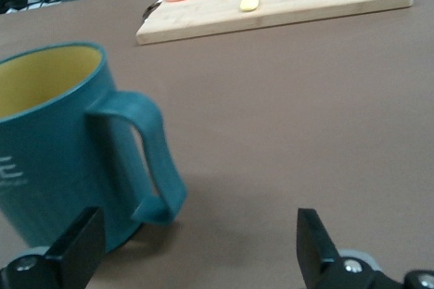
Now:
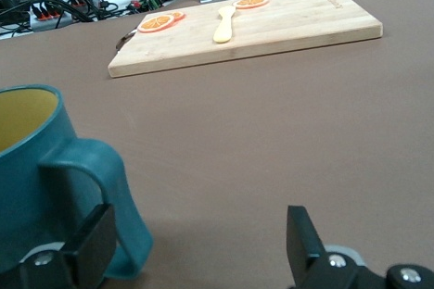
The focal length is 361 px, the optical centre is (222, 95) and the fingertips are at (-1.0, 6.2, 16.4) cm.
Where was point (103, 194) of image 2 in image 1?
[143, 144]
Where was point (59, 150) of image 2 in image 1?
[104, 100]
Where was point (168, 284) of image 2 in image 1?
[199, 232]
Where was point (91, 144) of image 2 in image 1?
[133, 96]
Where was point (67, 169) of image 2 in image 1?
[110, 119]
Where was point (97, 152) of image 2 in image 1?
[140, 103]
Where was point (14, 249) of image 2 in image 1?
[65, 188]
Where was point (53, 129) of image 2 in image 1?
[97, 81]
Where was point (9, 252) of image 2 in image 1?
[61, 190]
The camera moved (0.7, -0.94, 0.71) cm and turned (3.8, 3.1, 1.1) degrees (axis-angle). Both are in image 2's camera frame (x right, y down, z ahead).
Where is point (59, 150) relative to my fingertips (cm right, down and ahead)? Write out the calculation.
In image 1: (104, 100)
Lens distortion: small
Without the rotation = (104, 100) rotated by (-3.8, -3.1, -1.1) degrees = (82, 127)
Parallax in x = 82 - 59 = 23 px
Pixels from centre = 82 - 222 = -140 px
Depth = (focal length · move right - pixels from centre · move ahead) / parallax = (361 · 0.7 - (-140) · 0.71) / 23 = (252.7 - (-99.4)) / 23 = 352.1 / 23 = 15.3 cm
Right of the camera = (x - centre x) · depth / focal length = (59 - 222) · 15.3 / 361 = -6.9 cm
Down from the camera = (y - centre y) · depth / focal length = (150 - 95) · 15.3 / 361 = 2.3 cm
Offset = (right, down, depth) - fingertips = (-6.9, 2.3, 15.3) - (-1.0, 6.2, 16.4) = (-5.9, -3.9, -1.1) cm
Between the fingers? no
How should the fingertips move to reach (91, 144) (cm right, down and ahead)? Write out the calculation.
In image 1: (133, 96)
Lens distortion: small
Without the rotation = (133, 96) rotated by (-3.8, -3.1, -1.1) degrees = (112, 122)
Parallax in y = 122 - 144 = -22 px
Pixels from centre = 122 - 95 = 27 px
Depth = (focal length · move down - pixels from centre · move ahead) / parallax = (361 · (-0.94) - 27 · 0.71) / (-22) = (-339.34 - 19.17) / (-22) = -358.51 / (-22) = 16.3 cm
Right of the camera = (x - centre x) · depth / focal length = (91 - 222) · 16.3 / 361 = -5.9 cm
Down from the camera = (y - centre y) · depth / focal length = (144 - 95) · 16.3 / 361 = 2.2 cm
Offset = (right, down, depth) - fingertips = (-5.9, 2.2, 16.3) - (-1.0, 6.2, 16.4) = (-4.9, -4.0, -0.1) cm
Between the fingers? no
